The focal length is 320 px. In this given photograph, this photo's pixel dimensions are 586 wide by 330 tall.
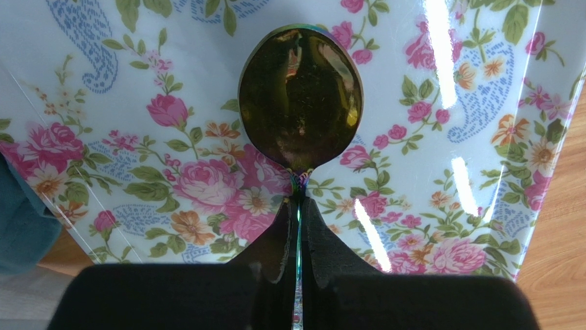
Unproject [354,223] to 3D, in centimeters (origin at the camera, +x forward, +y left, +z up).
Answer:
(16.0, -3.1, -3.0)

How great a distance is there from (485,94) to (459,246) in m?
0.089

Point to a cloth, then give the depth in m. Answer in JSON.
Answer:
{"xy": [15, 215], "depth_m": 0.147}

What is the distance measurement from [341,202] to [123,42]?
0.111 m

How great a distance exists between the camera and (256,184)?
0.483 feet

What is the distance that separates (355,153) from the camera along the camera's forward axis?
0.136 meters

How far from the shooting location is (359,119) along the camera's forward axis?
0.356 ft

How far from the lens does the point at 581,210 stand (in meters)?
0.155

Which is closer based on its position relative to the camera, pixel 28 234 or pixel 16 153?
pixel 16 153

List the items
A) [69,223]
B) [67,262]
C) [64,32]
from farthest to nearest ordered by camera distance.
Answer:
[67,262]
[69,223]
[64,32]

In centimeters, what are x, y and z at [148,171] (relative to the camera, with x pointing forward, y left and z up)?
(14.5, 6.5, -0.3)

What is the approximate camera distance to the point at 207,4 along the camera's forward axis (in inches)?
4.15

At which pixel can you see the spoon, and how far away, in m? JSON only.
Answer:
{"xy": [300, 108], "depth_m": 0.105}

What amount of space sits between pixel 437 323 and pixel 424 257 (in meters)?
0.161

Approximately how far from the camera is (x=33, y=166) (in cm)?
13.4

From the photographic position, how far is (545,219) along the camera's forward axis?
0.521ft

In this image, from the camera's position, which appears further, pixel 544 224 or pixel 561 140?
pixel 544 224

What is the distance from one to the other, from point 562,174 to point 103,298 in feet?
0.601

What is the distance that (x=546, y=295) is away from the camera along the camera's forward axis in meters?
0.196
